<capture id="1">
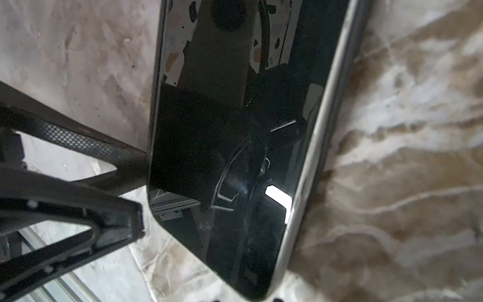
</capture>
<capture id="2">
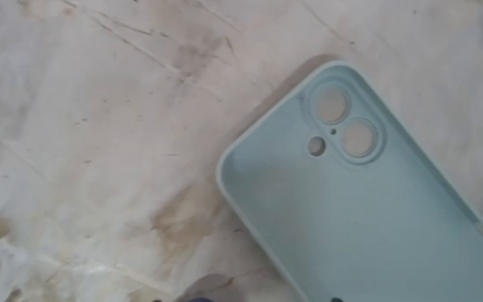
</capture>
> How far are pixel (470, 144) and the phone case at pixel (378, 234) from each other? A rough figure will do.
around 5 cm
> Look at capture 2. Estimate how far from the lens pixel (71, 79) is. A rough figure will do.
around 14 cm
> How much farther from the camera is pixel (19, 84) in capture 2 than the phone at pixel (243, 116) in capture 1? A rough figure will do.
4 cm
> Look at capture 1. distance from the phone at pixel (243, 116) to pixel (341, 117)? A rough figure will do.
around 3 cm
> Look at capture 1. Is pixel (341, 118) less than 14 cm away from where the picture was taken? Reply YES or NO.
YES
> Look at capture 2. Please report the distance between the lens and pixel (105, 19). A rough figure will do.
around 14 cm
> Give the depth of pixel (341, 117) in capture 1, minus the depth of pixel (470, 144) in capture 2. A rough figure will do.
-3 cm
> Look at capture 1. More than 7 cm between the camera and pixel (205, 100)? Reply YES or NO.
YES
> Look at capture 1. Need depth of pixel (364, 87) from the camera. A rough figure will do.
around 9 cm
